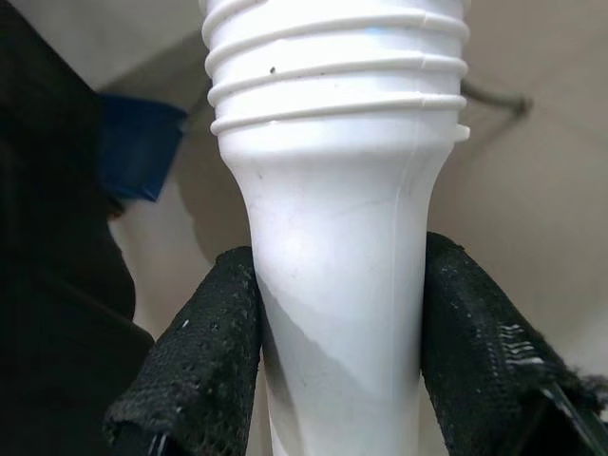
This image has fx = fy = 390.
So which is further, the point at (x=401, y=204) or the point at (x=567, y=113)? Answer in a sentence.
=> Ranking the point at (x=401, y=204) and the point at (x=567, y=113) by depth, the farther comes out as the point at (x=567, y=113).
depth check: the point at (x=318, y=233) vs the point at (x=279, y=437), which is farther
Answer in a sentence.
=> Between the point at (x=318, y=233) and the point at (x=279, y=437), the more distant from the lens is the point at (x=279, y=437).
What's the camera's distance to the point at (x=382, y=366)? Answer in a sentence.
=> In camera coordinates, the point at (x=382, y=366) has a depth of 7.5 cm.
What's the depth to the point at (x=431, y=372)? Answer in a sentence.
=> The depth of the point at (x=431, y=372) is 7.7 cm.
distance from camera to the point at (x=339, y=200)? Answer in a sentence.
=> The photo places the point at (x=339, y=200) at a depth of 6.3 cm.
In three-dimensional space, how far apart are the point at (x=382, y=366) and the point at (x=401, y=204)? Answer in a sentence.
=> Between the point at (x=382, y=366) and the point at (x=401, y=204), the distance is 3.2 cm.
